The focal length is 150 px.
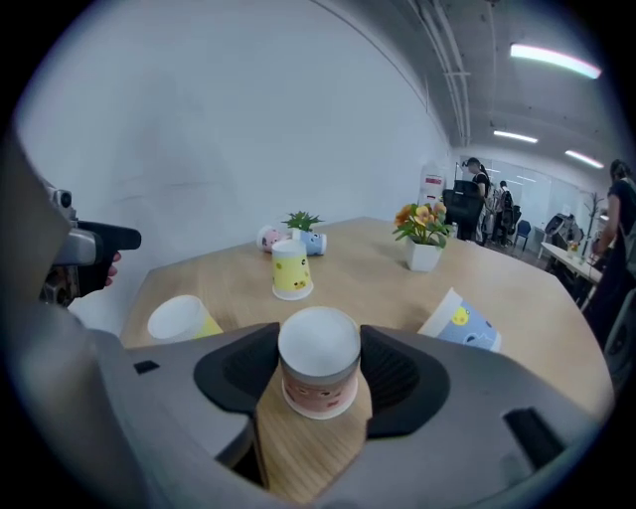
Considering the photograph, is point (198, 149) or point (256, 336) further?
point (198, 149)

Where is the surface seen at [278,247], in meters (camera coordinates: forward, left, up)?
(0.230, 0.061, 0.005)

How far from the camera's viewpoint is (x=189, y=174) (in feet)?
1.109

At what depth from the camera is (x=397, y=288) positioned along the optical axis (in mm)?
255

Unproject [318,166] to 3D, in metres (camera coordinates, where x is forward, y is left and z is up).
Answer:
(0.626, -0.003, 0.380)

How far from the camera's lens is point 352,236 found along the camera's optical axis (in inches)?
21.16

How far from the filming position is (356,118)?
67.6 cm

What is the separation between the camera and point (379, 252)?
405 mm

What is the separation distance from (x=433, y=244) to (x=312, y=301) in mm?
271

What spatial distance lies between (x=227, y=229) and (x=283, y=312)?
0.395 m

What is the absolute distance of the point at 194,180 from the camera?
13.91 inches

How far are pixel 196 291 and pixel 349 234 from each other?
0.501m

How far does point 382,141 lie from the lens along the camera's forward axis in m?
0.878

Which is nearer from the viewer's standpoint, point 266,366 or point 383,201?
point 266,366

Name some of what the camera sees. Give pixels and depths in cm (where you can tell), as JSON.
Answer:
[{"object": "upside-down pink paper cup", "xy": [318, 361], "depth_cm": 7.8}, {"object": "blue cup", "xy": [459, 321]}]

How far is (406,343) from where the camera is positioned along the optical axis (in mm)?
61

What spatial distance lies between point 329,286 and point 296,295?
6.6 centimetres

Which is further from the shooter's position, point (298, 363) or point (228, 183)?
point (228, 183)
